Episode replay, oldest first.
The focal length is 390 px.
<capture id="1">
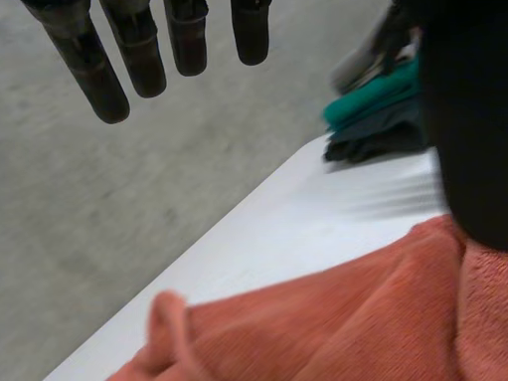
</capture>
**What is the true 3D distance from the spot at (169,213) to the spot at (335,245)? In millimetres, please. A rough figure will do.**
About 393 mm

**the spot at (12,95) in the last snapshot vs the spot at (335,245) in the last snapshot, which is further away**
The spot at (12,95) in the last snapshot

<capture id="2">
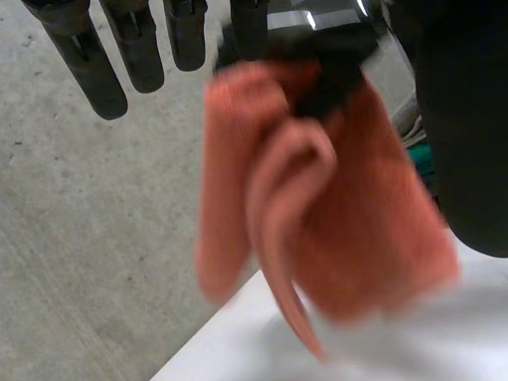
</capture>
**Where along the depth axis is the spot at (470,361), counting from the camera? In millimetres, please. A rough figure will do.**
About 327 mm

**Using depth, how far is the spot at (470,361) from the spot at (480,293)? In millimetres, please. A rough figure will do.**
About 89 mm

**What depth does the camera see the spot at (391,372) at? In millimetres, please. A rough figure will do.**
About 363 mm

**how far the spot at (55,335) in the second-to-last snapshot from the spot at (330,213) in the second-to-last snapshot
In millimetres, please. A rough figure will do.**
About 445 mm

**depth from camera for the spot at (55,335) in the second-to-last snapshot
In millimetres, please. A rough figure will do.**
About 583 mm

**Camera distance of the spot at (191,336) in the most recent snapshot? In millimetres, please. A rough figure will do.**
About 698 mm

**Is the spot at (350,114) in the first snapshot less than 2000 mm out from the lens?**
Yes

